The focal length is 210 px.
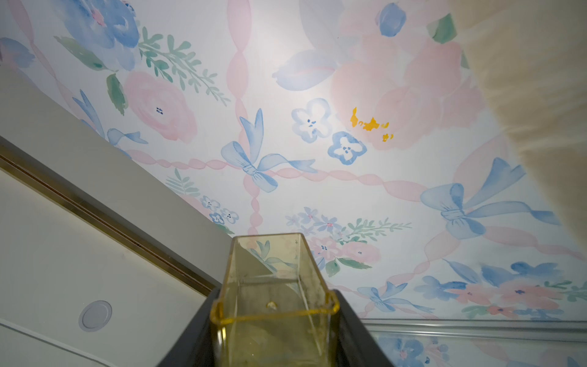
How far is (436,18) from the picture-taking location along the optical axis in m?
0.22

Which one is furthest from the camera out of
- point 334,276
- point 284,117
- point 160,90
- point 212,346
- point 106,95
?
point 334,276

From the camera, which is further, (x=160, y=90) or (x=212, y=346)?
(x=160, y=90)

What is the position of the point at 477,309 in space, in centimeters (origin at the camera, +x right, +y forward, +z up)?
(47.6, 49.6, -28.2)

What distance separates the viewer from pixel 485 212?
0.34 metres

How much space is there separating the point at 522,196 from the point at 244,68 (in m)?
0.46

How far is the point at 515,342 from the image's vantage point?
1.616 feet

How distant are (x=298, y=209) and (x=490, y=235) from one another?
357 millimetres

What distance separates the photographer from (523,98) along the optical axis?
0.785 feet

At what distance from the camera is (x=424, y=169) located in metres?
0.34

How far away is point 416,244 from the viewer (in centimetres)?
43.7

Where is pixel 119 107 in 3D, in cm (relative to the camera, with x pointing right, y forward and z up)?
(-35.6, 45.6, 15.9)

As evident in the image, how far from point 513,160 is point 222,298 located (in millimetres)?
407

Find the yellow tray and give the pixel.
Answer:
(273, 286)

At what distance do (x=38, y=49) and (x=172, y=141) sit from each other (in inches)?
12.11

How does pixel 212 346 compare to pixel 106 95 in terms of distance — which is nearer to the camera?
pixel 212 346

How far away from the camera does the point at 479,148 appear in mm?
288

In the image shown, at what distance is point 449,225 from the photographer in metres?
0.38
